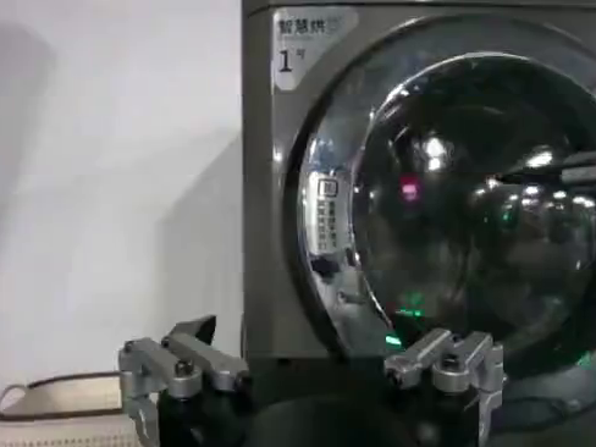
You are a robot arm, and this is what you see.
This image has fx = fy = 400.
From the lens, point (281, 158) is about 63.4 cm away.
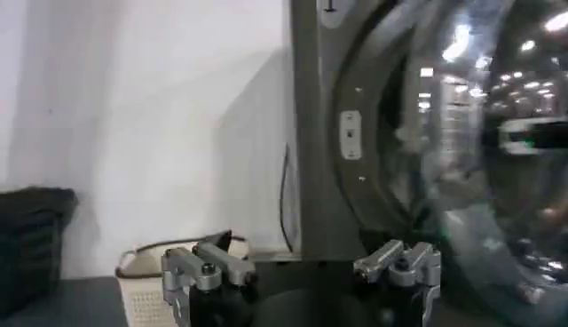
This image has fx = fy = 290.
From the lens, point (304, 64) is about 57.7 cm away.
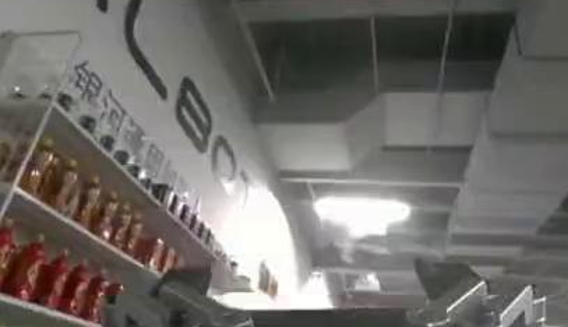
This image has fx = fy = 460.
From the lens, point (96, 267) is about 218.8 cm away.
